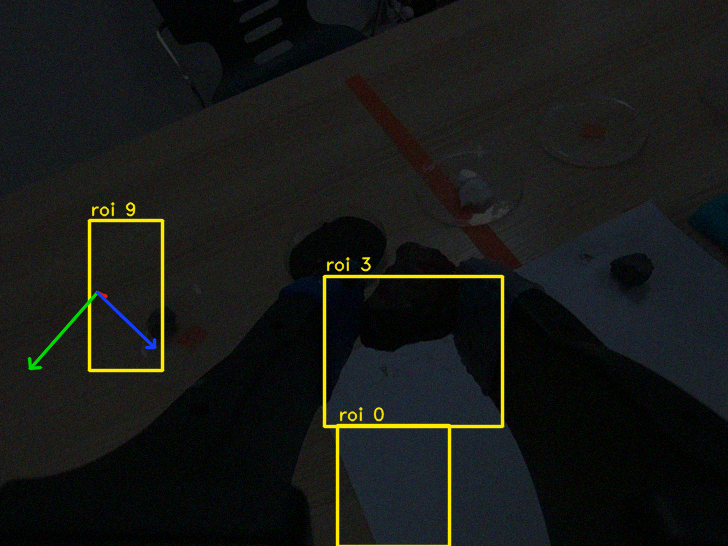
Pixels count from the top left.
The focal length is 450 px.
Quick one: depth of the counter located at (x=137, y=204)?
approx. 47.0 cm

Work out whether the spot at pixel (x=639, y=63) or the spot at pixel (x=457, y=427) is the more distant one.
the spot at pixel (x=639, y=63)

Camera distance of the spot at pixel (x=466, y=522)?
approx. 25.9 cm

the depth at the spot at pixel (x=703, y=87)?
approx. 41.8 cm

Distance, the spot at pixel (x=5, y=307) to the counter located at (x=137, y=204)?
approx. 15.4 cm

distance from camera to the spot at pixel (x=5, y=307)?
approx. 41.9 cm

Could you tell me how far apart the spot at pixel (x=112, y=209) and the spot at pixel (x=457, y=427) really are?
approx. 41.4 cm

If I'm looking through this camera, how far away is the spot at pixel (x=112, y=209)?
approx. 47.2 cm

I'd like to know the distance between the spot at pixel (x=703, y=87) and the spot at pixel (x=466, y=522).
approx. 44.4 cm

